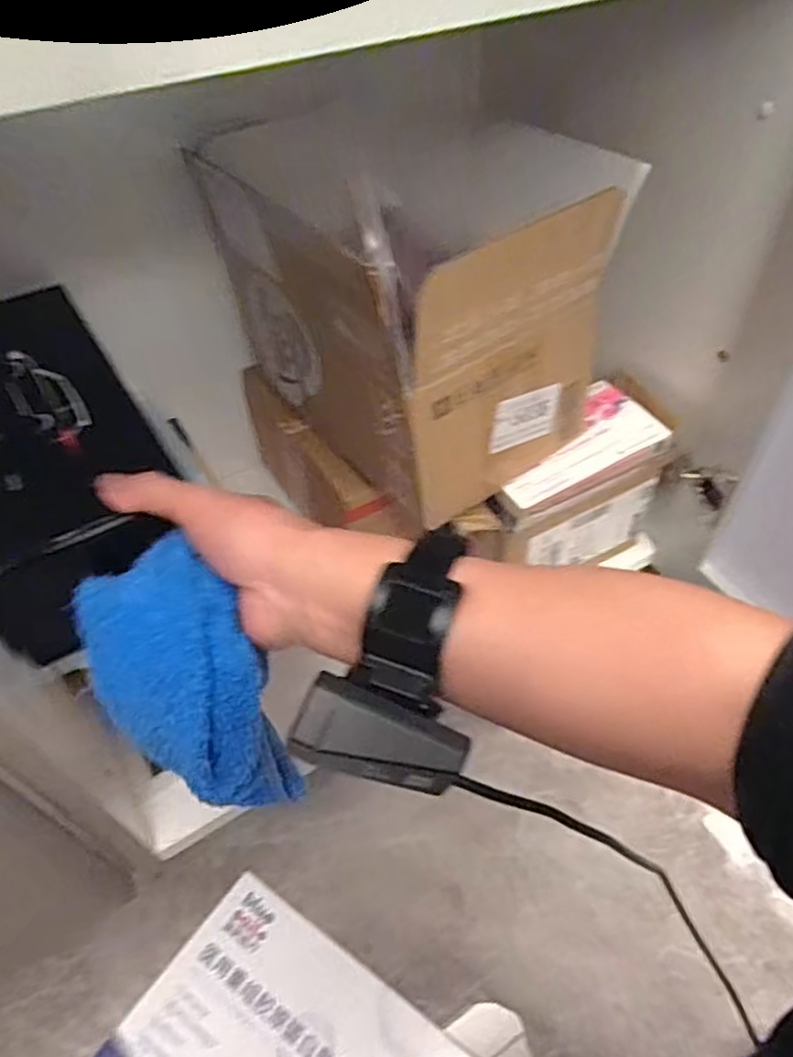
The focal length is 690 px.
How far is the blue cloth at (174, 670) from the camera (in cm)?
33.8
